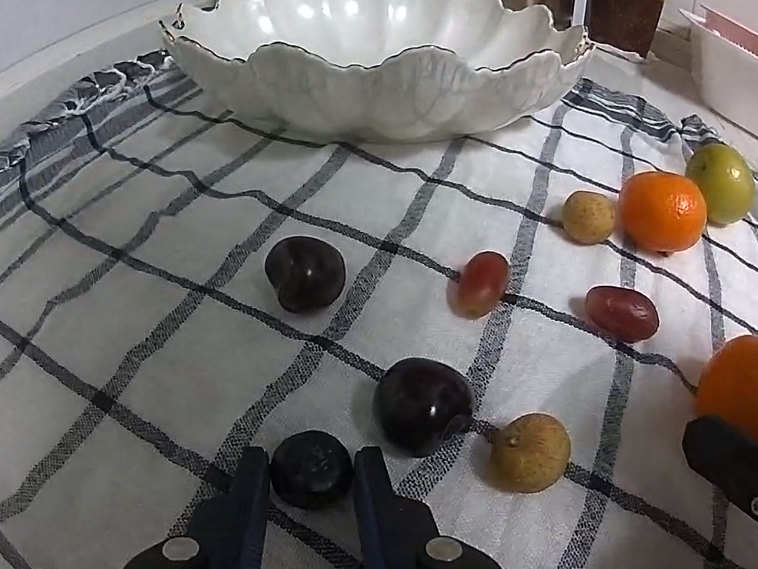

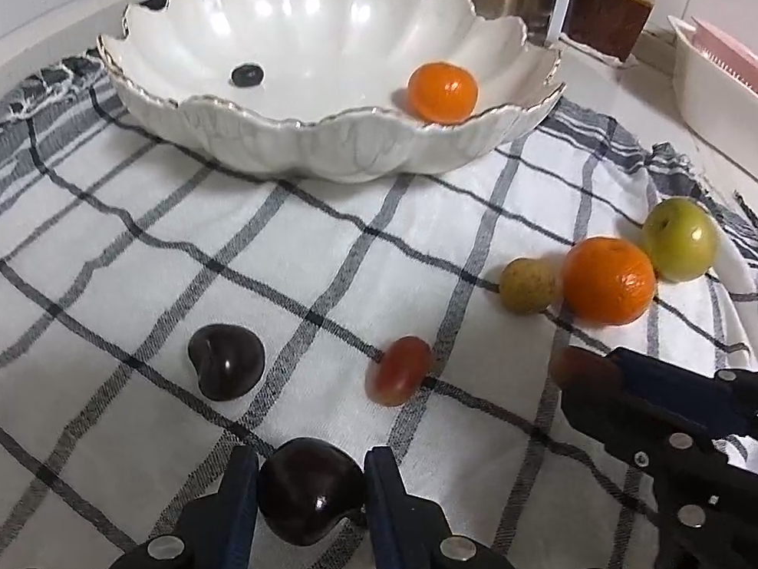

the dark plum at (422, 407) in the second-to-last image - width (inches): 1
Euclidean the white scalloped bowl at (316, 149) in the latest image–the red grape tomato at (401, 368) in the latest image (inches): 4
